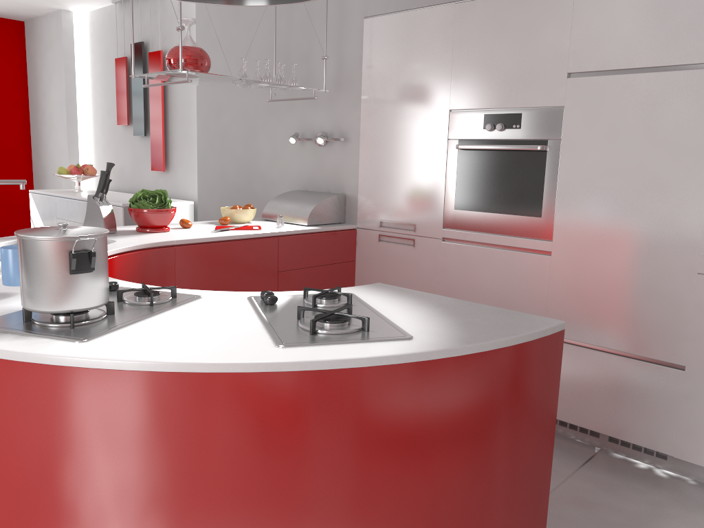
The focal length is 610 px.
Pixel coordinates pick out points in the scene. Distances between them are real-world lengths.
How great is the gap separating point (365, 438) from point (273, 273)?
2.00 meters

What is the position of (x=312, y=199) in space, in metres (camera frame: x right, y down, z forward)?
(-0.23, -0.38, 3.53)

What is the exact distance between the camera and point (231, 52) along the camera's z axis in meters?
4.20

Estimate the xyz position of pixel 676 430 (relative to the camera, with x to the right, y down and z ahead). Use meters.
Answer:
(1.33, 0.68, 2.49)

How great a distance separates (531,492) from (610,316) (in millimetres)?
1341

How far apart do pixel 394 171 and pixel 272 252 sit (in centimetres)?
81

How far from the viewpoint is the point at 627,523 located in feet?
7.19

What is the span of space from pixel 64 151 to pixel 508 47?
16.3 feet

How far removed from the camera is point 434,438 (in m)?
1.28

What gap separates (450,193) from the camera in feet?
10.2

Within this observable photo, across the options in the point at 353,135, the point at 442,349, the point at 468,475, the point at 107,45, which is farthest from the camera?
the point at 107,45

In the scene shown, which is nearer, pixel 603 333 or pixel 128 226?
pixel 603 333

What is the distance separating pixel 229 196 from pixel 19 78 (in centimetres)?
380

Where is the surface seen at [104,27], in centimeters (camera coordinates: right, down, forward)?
(-236, -225, 580)

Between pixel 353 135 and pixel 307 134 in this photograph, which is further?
pixel 307 134

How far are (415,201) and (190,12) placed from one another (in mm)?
2803

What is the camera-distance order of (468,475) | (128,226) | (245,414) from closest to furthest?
1. (245,414)
2. (468,475)
3. (128,226)

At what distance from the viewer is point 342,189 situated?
3621mm

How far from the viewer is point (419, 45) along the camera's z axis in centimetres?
315

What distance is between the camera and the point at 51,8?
5.90 metres

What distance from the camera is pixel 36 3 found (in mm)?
5721

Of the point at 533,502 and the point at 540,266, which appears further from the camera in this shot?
the point at 540,266

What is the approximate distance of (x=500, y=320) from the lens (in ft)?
4.93
